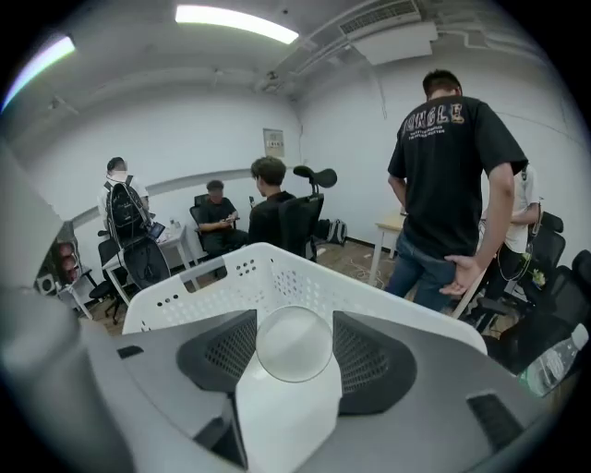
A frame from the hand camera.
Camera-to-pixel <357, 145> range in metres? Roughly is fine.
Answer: Around 1.9 meters
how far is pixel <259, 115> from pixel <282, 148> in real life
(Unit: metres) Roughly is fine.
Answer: Around 0.8 meters
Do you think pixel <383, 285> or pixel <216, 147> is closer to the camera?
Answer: Pixel <383, 285>
